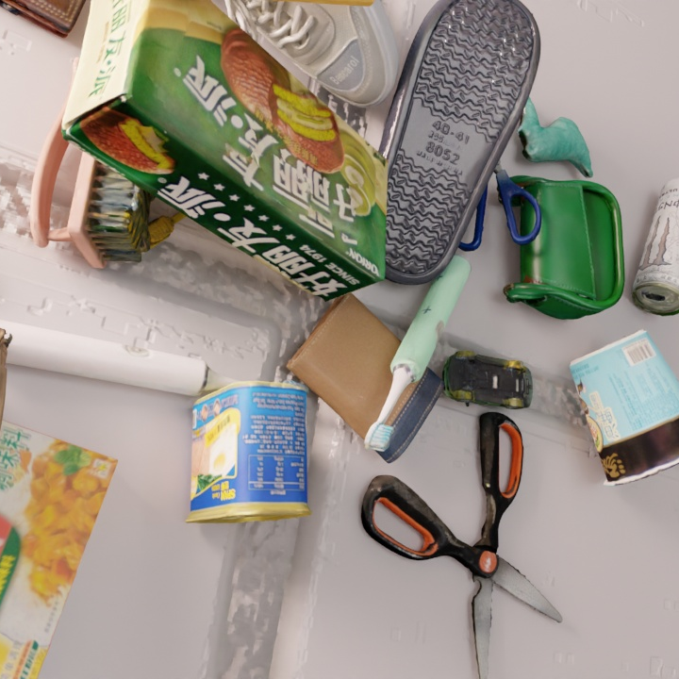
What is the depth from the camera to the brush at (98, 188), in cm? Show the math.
Opposite edges: (62, 111), (139, 260)
Real size across the view ≈ 11.2 cm
Size in the image = sqrt((139 - 62)^2 + (260 - 111)^2) = 168 px
Focal length ≈ 870 px
Distance = focal length * real size / size in the image = 870 * 11.2 / 168 = 58.0 cm
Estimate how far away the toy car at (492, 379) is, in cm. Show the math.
Opposite edges: (442, 374), (532, 384)
Real size across the view ≈ 7.8 cm
Size in the image = sqrt((532 - 442)^2 + (384 - 374)^2) = 91 px
Distance = focal length * real size / size in the image = 870 * 7.8 / 91 = 74.6 cm
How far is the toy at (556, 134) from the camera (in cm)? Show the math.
Opposite edges: (518, 131), (589, 151)
Real size across the view ≈ 7.3 cm
Size in the image = sqrt((589 - 518)^2 + (151 - 131)^2) = 74 px
Distance = focal length * real size / size in the image = 870 * 7.3 / 74 = 85.8 cm
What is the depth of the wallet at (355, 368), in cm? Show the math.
Opposite edges: (314, 327), (420, 428)
Real size across the view ≈ 11.5 cm
Size in the image = sqrt((420 - 314)^2 + (428 - 327)^2) = 146 px
Distance = focal length * real size / size in the image = 870 * 11.5 / 146 = 68.5 cm
